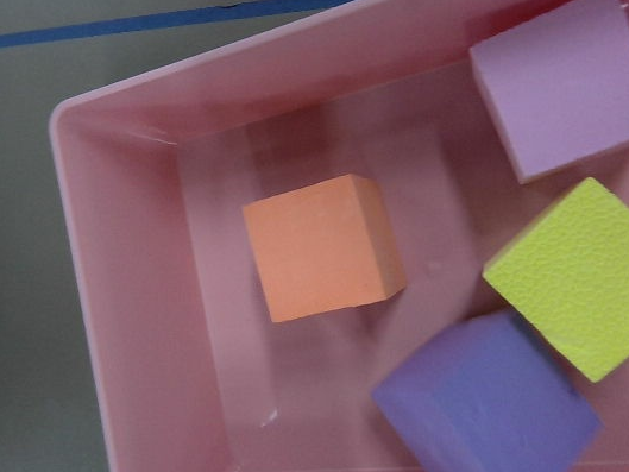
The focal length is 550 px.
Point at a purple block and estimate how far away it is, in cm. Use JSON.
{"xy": [491, 417], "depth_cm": 23.8}
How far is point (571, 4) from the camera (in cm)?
22.6
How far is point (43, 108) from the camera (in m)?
0.424
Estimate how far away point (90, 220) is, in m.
0.284
